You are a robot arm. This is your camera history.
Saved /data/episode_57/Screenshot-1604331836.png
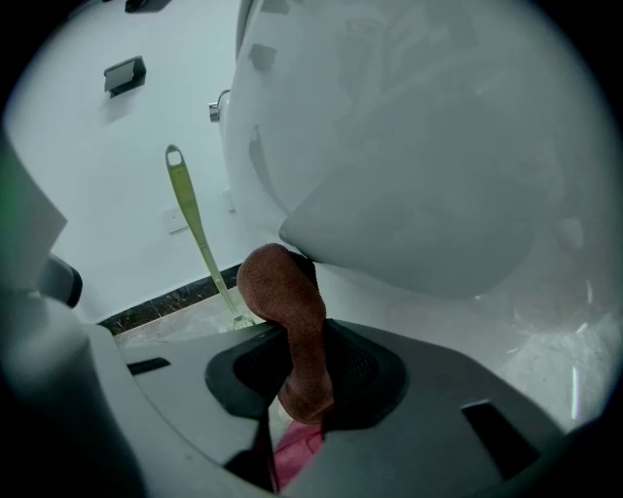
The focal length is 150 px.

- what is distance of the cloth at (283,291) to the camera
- About 9.0 cm.
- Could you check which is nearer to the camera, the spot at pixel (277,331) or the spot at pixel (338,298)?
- The spot at pixel (277,331).
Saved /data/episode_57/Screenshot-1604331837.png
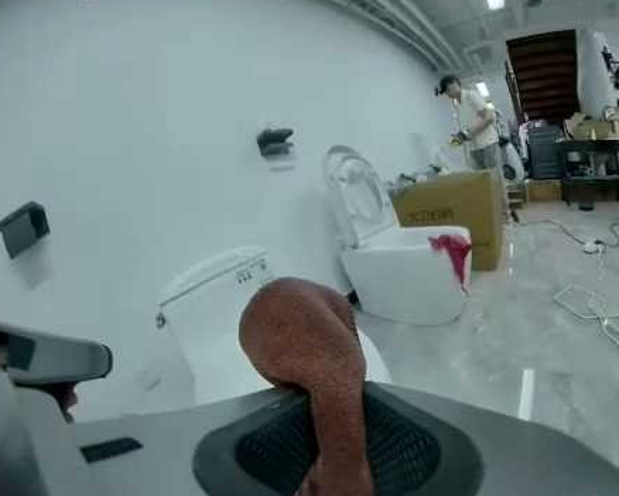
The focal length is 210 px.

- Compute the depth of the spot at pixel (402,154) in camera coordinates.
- About 189.3 cm.
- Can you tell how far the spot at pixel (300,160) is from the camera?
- About 121.4 cm.
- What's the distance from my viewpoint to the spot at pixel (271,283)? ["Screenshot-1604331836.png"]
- About 9.1 cm.
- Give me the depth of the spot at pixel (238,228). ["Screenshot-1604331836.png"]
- About 57.7 cm.
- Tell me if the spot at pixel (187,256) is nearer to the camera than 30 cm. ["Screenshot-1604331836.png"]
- No.
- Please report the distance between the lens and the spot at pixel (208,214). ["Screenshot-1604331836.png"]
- About 50.0 cm.
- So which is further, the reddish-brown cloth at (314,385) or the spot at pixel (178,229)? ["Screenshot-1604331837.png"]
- The spot at pixel (178,229).
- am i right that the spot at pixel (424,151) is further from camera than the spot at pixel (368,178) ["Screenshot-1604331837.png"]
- Yes.
